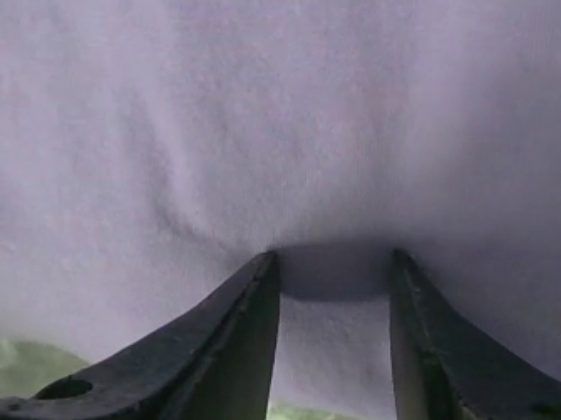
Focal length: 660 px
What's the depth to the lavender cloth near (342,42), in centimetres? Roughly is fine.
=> Close to 13cm.
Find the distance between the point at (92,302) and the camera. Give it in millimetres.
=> Its depth is about 199mm.
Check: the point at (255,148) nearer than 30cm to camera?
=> Yes
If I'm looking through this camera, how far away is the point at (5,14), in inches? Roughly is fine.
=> Close to 7in.
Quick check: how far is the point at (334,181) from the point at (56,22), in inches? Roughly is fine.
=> It's about 3in.
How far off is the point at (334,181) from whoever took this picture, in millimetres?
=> It's 144mm away.
